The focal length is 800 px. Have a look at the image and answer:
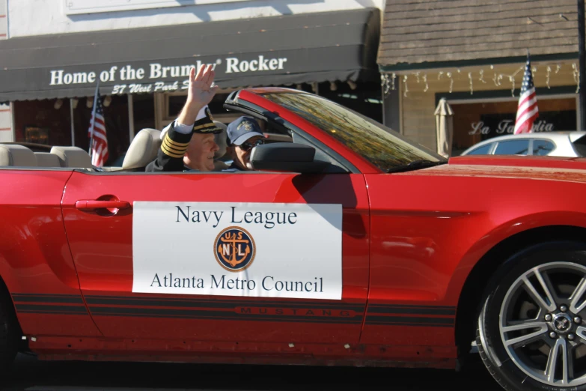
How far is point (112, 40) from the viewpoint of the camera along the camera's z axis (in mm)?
14258

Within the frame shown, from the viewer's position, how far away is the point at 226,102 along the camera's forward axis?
408 centimetres

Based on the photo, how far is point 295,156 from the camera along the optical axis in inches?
138

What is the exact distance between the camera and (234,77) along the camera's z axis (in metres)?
13.1

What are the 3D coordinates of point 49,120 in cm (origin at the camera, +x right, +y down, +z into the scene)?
(-484, -148, 1593)

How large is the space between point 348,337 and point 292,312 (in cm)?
27

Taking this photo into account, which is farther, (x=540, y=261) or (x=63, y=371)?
(x=63, y=371)

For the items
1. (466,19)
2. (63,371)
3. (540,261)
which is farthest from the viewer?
(466,19)

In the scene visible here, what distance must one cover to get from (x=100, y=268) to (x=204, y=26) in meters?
10.8

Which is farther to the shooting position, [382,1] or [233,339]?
[382,1]

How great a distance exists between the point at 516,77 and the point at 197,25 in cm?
554

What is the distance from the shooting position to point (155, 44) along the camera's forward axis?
13859mm

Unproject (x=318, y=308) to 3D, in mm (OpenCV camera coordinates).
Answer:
(113, 499, 3545)

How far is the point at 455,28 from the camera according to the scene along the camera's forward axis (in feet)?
40.9

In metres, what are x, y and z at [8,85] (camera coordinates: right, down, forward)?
(-5.05, -1.96, 14.23)

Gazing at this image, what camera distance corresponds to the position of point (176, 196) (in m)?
3.69

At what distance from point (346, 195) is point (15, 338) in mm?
1815

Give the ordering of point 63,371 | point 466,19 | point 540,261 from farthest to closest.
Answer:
point 466,19
point 63,371
point 540,261

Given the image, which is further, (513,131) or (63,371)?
(513,131)

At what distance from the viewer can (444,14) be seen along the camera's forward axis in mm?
12648

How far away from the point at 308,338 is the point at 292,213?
567mm

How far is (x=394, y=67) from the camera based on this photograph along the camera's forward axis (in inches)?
493

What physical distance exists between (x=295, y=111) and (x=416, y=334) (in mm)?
1202
